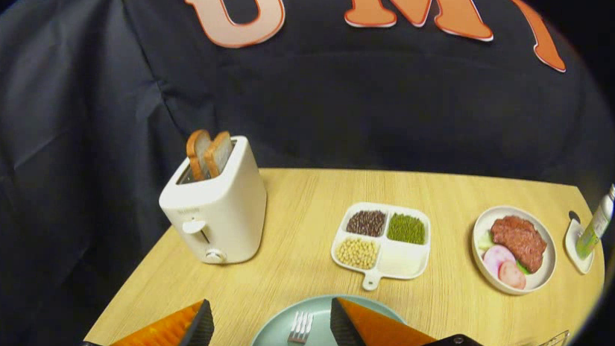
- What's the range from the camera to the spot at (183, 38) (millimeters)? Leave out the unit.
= 581
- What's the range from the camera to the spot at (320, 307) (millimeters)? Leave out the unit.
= 289
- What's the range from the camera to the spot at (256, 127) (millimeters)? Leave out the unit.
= 749
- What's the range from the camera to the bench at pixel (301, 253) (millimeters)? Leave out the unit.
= 408
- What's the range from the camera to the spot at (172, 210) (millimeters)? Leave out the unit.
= 299
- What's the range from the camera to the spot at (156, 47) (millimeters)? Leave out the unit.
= 595
